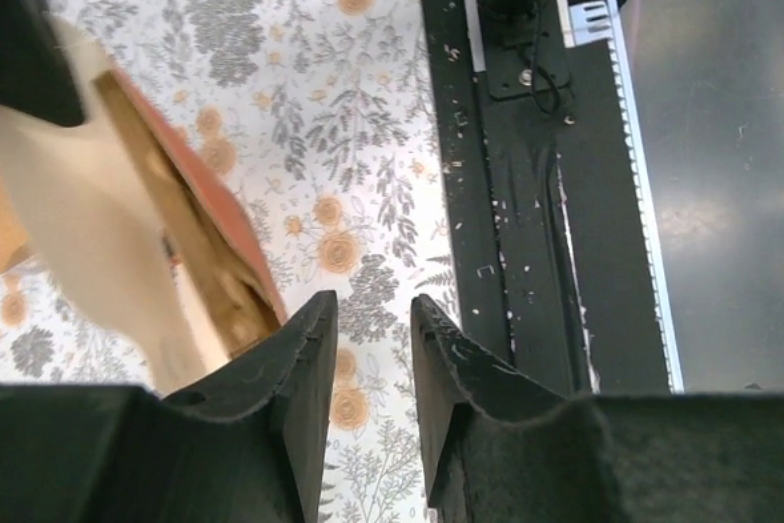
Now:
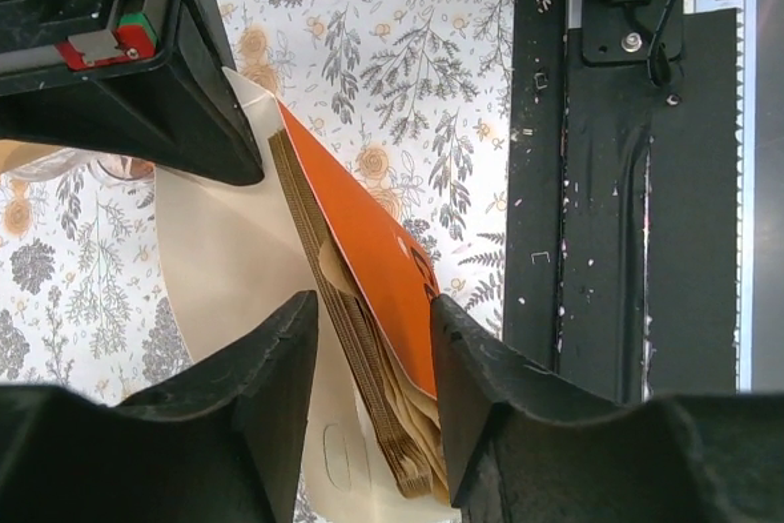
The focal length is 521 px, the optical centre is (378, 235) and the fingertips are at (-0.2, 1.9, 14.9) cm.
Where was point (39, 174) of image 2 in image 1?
[34, 268]
